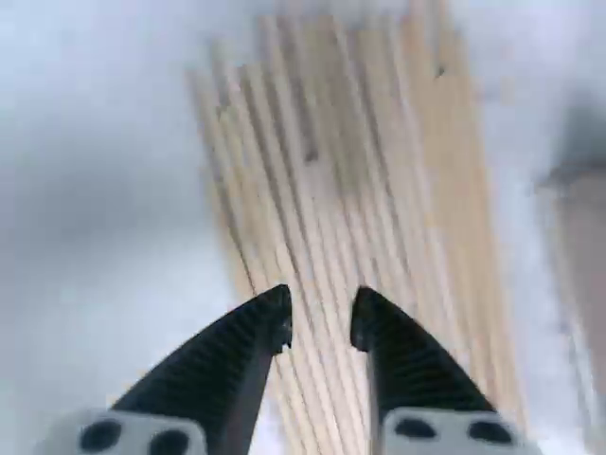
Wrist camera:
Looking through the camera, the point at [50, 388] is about 164 mm away.
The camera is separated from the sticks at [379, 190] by 179 mm.
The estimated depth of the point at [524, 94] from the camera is 187 mm.
